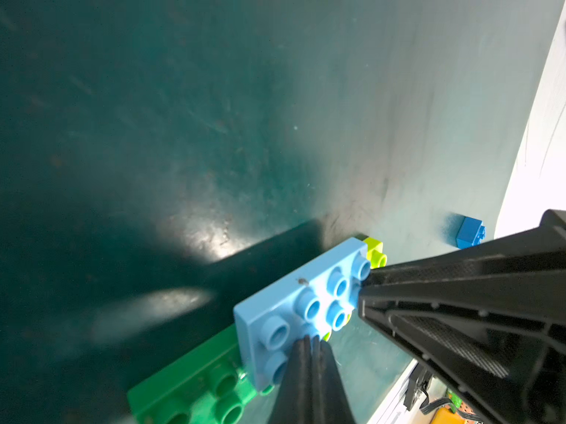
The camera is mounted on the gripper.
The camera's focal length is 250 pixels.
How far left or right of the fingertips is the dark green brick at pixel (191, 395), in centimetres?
Estimate: 3.7 centimetres left.

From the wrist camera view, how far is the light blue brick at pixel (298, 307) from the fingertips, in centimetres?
Around 2.2 centimetres, I'd say.

